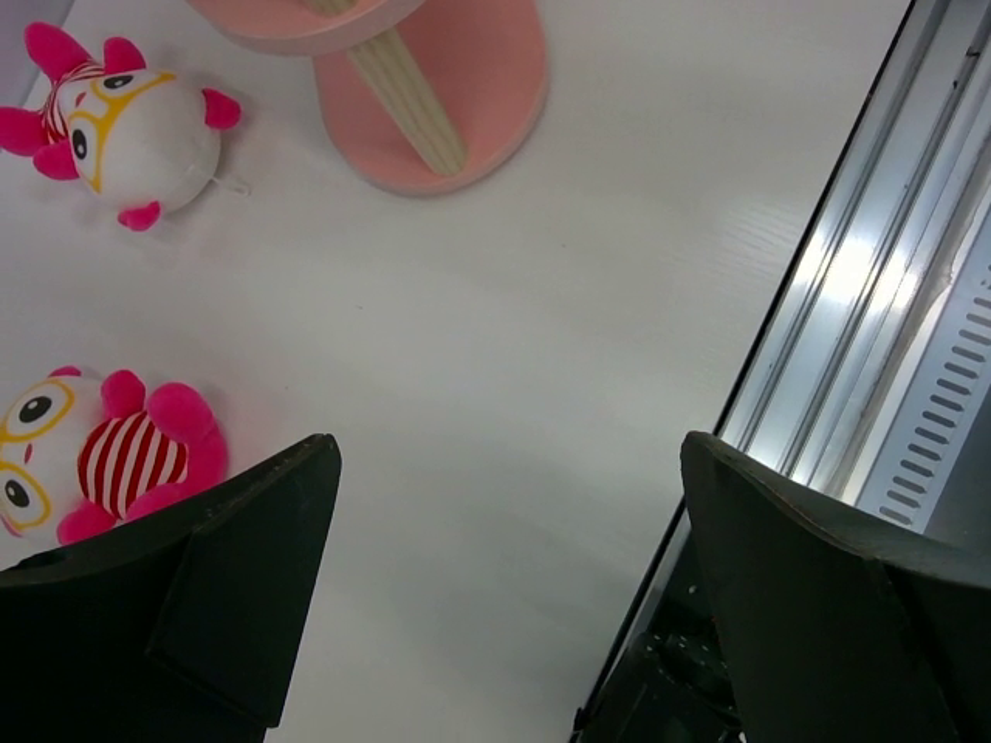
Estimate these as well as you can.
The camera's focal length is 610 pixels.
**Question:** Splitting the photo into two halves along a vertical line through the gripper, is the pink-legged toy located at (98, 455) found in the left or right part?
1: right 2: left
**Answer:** 2

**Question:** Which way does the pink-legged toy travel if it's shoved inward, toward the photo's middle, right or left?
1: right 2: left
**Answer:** 1

